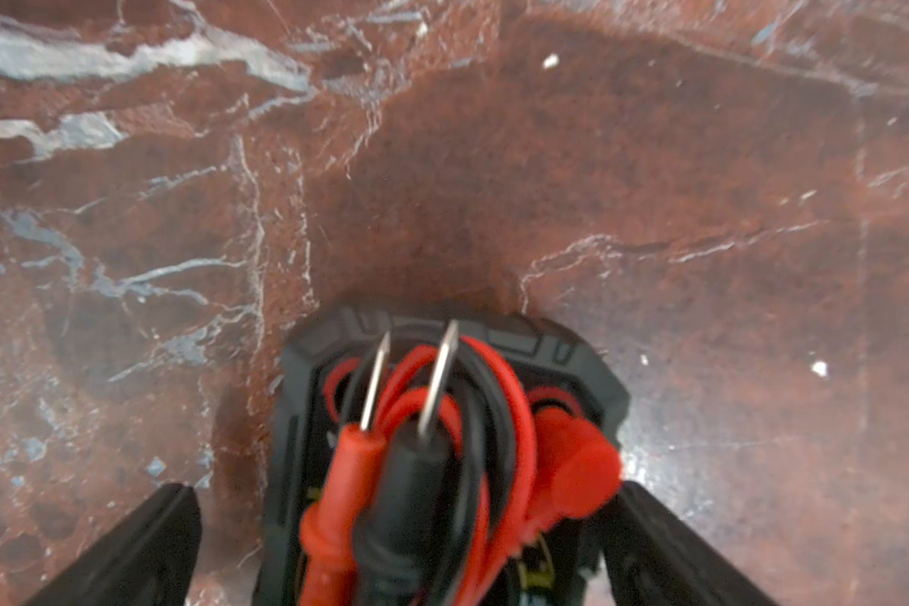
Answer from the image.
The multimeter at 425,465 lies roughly 0.049 m from the fingertips.
